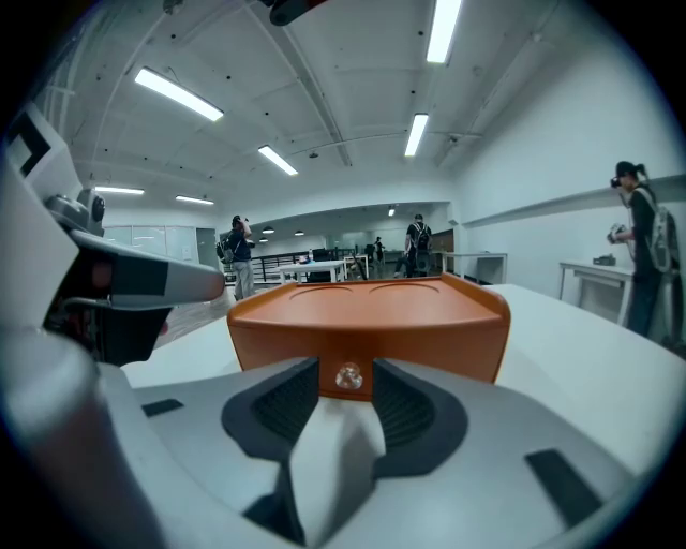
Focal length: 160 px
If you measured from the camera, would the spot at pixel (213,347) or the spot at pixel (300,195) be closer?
The spot at pixel (213,347).
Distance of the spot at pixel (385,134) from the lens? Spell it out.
Eight feet.
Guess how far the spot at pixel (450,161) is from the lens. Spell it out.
Ten feet.
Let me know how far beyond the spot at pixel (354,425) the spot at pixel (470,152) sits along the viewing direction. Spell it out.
Eight feet.
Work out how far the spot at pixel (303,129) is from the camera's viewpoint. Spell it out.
Nine feet.
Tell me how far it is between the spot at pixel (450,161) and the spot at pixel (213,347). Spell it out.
Seventeen feet.
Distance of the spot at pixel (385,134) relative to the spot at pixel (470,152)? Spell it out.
Six feet.
